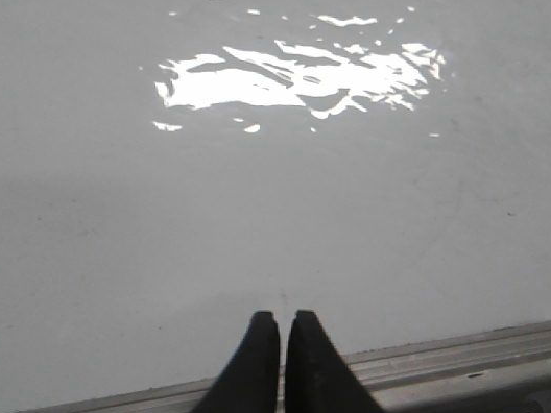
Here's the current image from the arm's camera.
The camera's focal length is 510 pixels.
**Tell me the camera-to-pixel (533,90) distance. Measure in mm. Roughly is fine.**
Approximately 206 mm.

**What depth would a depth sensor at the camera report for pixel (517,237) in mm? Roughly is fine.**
Looks like 193 mm.

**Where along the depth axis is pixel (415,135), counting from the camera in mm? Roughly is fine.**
I'd say 193 mm.

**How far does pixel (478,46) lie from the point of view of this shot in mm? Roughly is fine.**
That's 206 mm.

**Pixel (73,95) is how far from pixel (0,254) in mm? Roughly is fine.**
approx 55 mm

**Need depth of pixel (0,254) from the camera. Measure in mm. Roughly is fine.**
The depth is 160 mm.

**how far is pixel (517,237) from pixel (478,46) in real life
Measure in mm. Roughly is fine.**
Approximately 77 mm.

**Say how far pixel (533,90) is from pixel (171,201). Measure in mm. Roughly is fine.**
Just about 150 mm.

